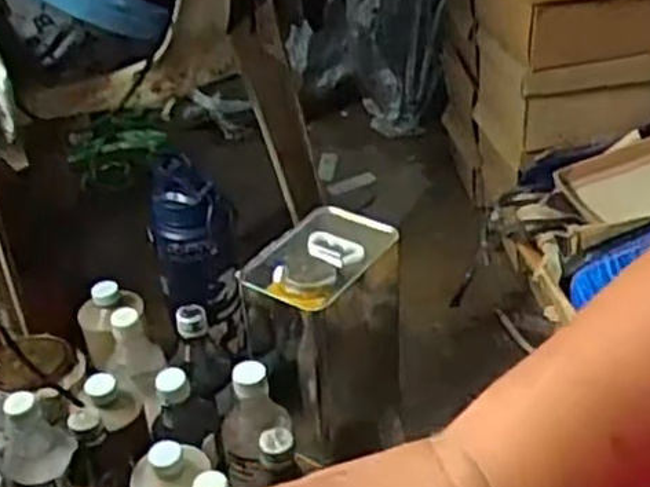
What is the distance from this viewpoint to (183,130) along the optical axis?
1.563 meters

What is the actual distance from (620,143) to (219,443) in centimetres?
59.1

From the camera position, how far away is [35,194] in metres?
1.366

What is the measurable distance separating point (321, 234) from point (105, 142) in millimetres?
732

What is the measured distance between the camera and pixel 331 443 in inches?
39.46

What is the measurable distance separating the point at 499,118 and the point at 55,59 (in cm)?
51.8

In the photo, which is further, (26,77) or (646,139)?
(646,139)

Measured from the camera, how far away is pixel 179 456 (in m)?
0.788

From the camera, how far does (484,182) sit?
1304 millimetres

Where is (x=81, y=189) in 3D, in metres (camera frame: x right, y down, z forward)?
(-0.400, -0.089, 1.439)

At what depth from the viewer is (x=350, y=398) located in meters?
1.002

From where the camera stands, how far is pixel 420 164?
1438 mm

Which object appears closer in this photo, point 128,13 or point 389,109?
point 128,13

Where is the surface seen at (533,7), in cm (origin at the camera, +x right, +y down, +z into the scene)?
(22.9, -25.9, 96.6)

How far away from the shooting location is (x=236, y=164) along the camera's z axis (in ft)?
5.201

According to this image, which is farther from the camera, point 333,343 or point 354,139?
point 354,139

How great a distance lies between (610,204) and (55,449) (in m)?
0.680

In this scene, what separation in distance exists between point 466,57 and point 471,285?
0.337 meters

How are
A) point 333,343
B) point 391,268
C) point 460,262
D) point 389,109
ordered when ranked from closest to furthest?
point 333,343
point 391,268
point 460,262
point 389,109

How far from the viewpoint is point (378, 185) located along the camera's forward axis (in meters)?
1.429

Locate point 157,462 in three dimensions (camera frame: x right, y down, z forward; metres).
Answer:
(-0.151, 0.199, 0.788)

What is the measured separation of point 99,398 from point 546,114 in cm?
60.5

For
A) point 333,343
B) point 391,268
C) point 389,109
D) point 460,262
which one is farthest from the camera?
point 389,109
